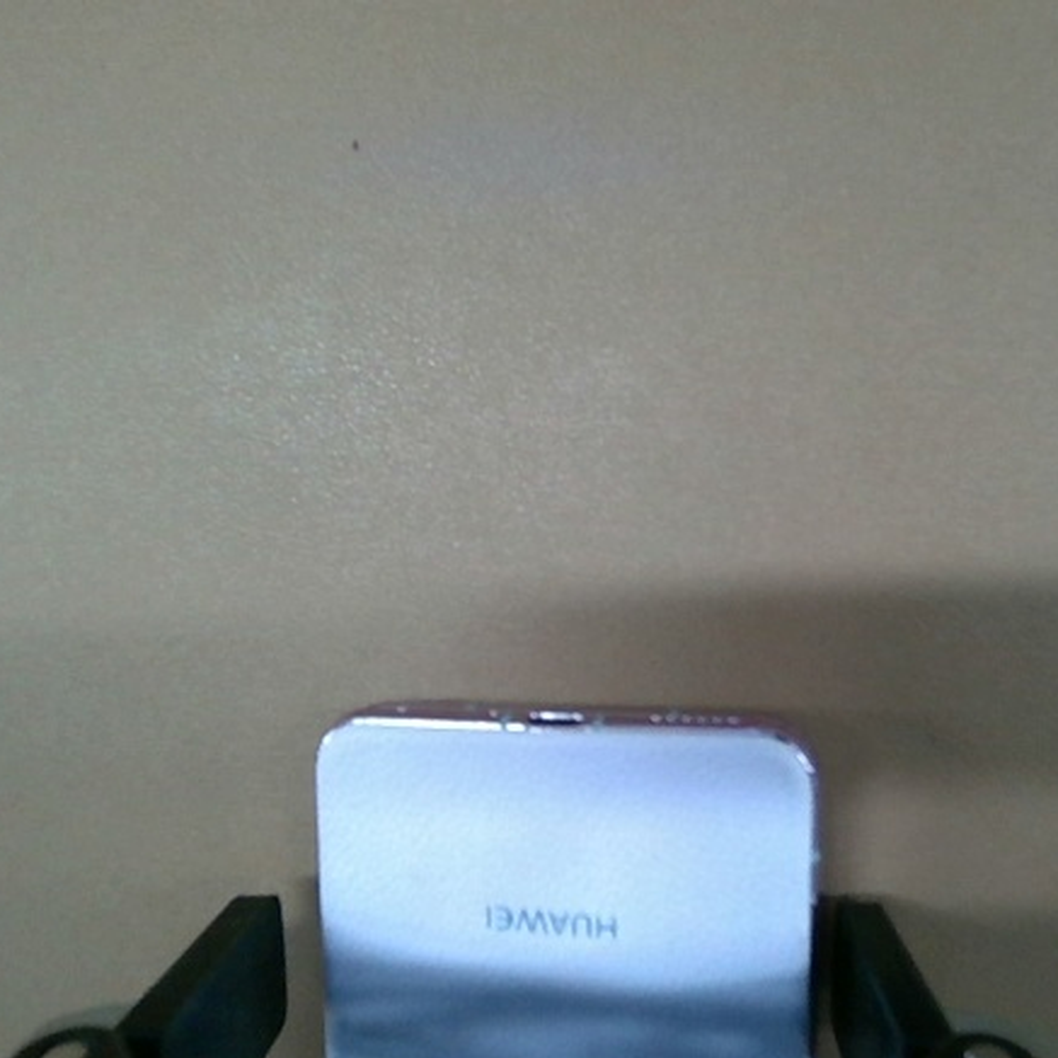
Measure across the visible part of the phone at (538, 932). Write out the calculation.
Actual span ≈ 7.3 cm
Edges: (323, 932), (809, 932)
Span in the image = 809 − 323 = 486 px
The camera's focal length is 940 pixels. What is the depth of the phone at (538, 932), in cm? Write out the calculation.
Distance = focal length × actual span ÷ span in the image = 940 × 7.3 ÷ 486 = 14.1 cm
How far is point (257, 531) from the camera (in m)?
0.158
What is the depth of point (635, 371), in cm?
14.9
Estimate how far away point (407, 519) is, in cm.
15.5
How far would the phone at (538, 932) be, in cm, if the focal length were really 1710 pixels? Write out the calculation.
Distance = focal length × actual span ÷ span in the image = 1710 × 7.3 ÷ 486 = 25.7 cm
